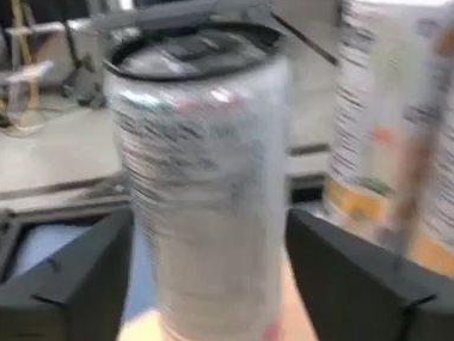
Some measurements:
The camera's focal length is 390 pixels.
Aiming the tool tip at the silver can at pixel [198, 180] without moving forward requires 0.1 inches to the left and 0.6 inches up.
